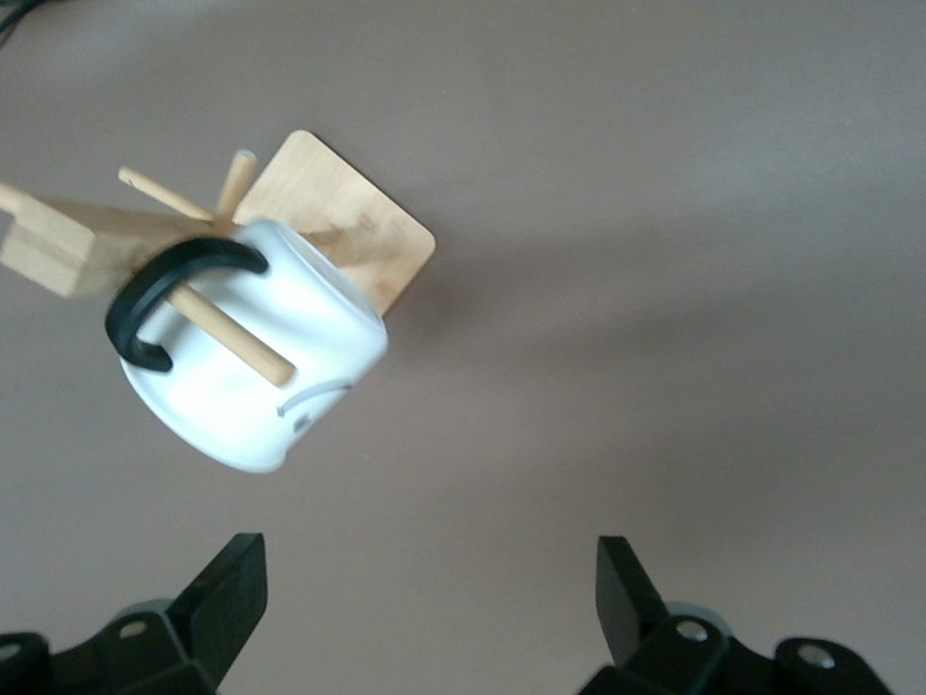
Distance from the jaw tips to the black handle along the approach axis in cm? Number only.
5.3
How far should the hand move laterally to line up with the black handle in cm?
9.1 to the left
